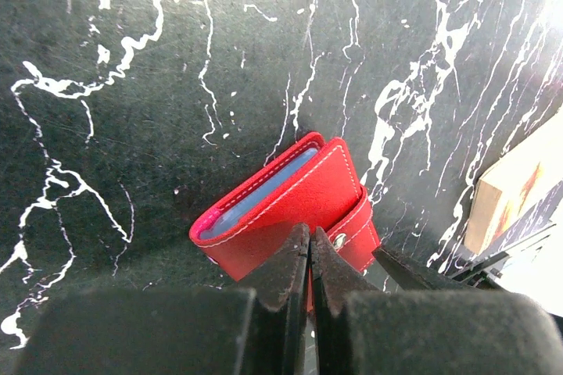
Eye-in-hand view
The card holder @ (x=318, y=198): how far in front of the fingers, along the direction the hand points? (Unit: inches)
0.6
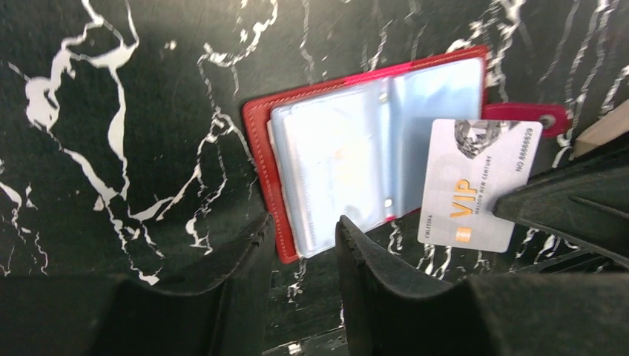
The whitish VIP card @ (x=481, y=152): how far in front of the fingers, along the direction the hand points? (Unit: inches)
1.7
